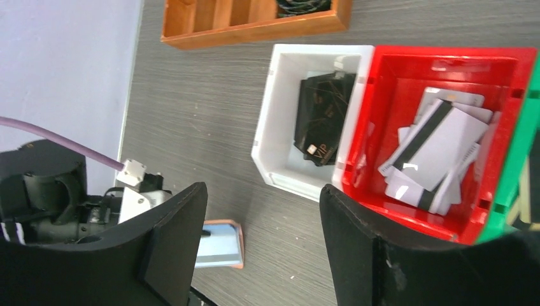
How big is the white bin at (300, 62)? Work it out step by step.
Physical size: about 18.2 cm
Edge pixels: (290, 191), (324, 45)
Size in the image = sqrt((324 - 290)^2 + (191 - 45)^2) = 150 px
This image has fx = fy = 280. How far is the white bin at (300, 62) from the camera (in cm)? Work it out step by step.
Depth = focal length * physical size / size in the image = 280 * 18.2 / 150 = 34.0 cm
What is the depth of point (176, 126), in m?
0.557
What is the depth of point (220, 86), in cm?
49.0
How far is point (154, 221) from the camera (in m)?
0.091
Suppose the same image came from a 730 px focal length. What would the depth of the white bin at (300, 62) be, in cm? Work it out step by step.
Depth = focal length * physical size / size in the image = 730 * 18.2 / 150 = 88.6 cm
